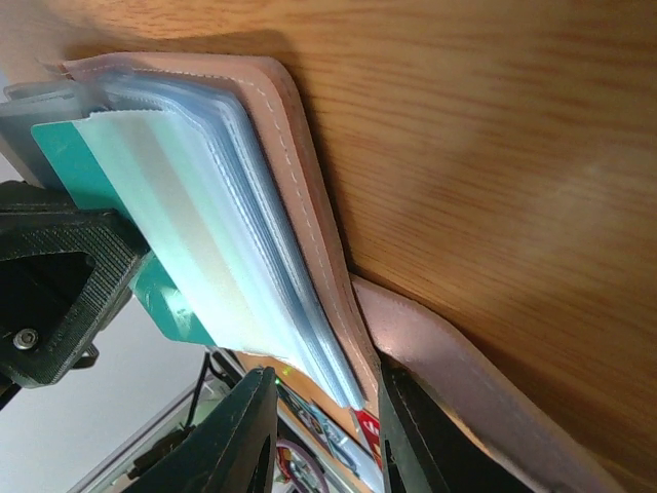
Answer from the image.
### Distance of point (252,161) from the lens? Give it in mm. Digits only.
62

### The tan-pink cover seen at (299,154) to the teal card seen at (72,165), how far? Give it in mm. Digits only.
83

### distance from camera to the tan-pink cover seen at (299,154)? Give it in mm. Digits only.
58

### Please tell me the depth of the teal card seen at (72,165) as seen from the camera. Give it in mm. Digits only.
109

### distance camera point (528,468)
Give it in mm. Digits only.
66

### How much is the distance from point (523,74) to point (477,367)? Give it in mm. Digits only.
45

